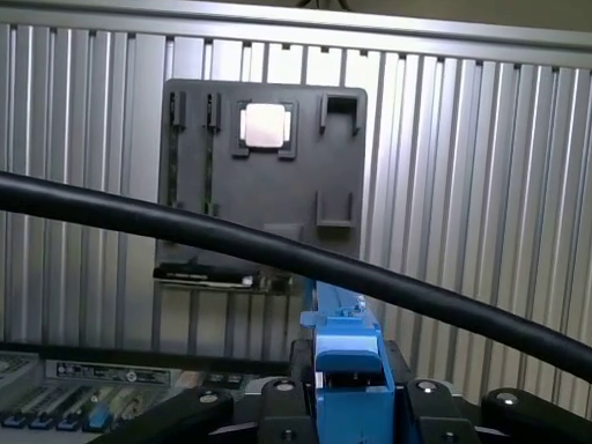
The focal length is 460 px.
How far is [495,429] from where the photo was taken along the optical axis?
0.102m

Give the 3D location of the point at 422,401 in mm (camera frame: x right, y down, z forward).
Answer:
(29, 42, 103)

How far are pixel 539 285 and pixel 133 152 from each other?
45.0cm

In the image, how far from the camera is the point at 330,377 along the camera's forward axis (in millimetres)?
118

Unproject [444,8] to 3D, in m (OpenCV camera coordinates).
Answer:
(0.434, -0.623, 1.325)

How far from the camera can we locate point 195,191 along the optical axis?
0.466 metres

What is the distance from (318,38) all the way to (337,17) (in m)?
0.029

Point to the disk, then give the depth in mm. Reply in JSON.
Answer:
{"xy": [350, 405], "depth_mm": 114}

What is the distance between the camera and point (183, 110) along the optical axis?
45.7 centimetres

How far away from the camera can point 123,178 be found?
1.570 ft

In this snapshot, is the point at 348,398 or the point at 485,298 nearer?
the point at 348,398

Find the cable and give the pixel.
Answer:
[287, 258]

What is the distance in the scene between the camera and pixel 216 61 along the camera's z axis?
470 millimetres

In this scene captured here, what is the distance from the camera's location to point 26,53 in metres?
0.474

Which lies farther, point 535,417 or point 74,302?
point 74,302

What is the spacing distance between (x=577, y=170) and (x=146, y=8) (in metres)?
0.477

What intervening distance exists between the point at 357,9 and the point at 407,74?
0.977m

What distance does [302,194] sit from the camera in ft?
1.533

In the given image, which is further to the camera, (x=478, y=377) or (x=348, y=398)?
(x=478, y=377)
